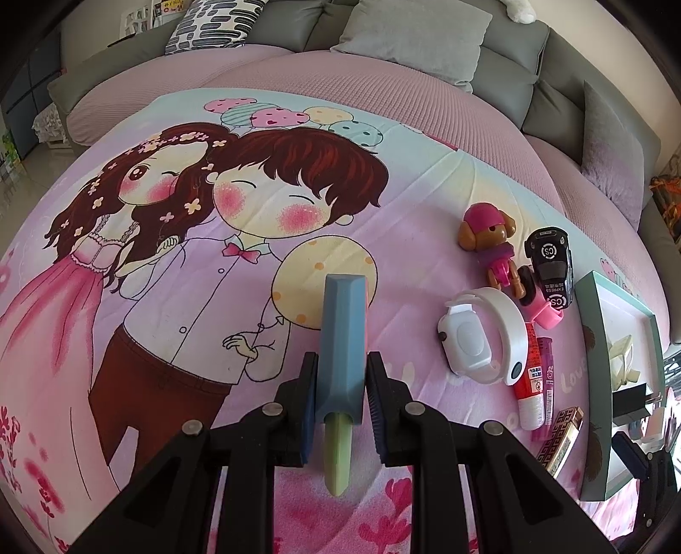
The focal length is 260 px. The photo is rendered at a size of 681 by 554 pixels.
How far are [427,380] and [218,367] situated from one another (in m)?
0.113

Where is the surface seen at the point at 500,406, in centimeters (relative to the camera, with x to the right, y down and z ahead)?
(10.4, 7.3, 13.5)

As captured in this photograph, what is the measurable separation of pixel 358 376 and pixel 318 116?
27.3 cm

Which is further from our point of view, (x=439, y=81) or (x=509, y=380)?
(x=439, y=81)

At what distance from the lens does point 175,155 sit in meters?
0.177

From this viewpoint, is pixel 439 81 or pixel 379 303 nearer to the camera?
pixel 379 303

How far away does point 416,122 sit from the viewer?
305mm

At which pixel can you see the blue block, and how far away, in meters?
(343, 341), 0.101 meters

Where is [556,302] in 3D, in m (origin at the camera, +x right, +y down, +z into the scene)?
(0.161, 0.006, 0.144)

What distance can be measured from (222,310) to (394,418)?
0.106 m

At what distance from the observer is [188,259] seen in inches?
5.70

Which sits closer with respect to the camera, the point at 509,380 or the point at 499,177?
the point at 509,380

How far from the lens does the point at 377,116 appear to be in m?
0.276

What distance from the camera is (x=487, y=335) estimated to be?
0.511 ft

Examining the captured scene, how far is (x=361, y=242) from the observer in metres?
0.169

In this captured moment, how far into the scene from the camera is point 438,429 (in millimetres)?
66

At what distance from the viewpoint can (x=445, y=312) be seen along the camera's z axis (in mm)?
157

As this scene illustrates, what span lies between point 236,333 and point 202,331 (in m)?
0.019
